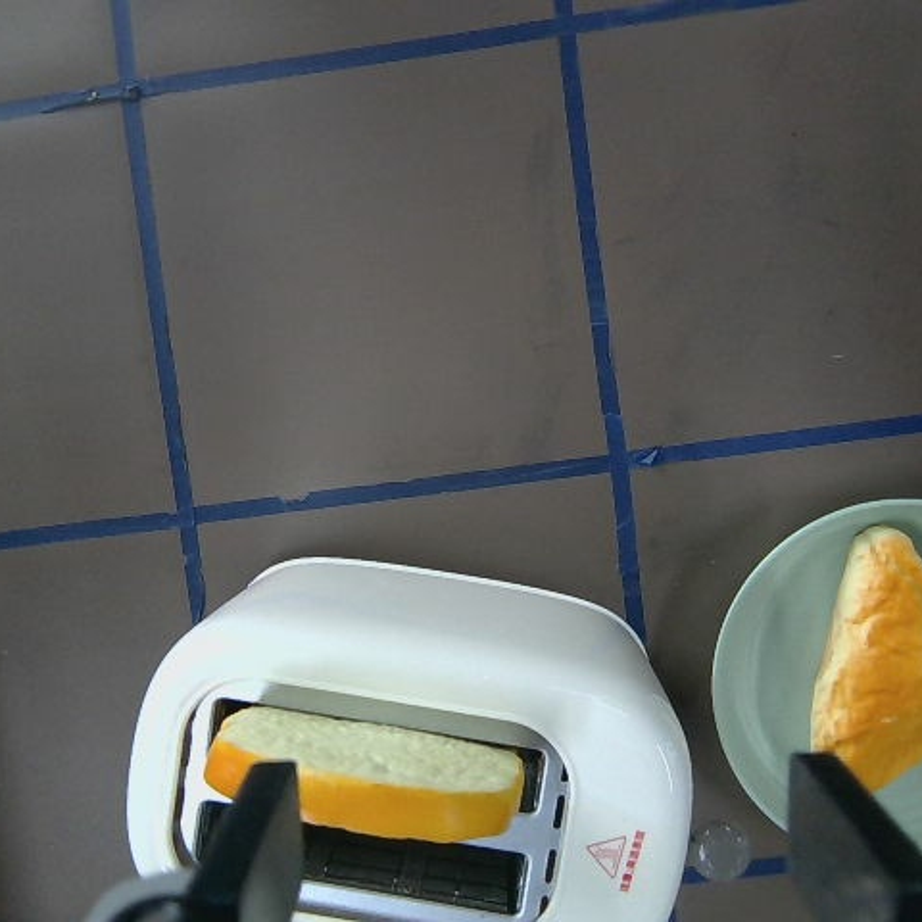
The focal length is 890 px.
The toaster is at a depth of 348 mm.
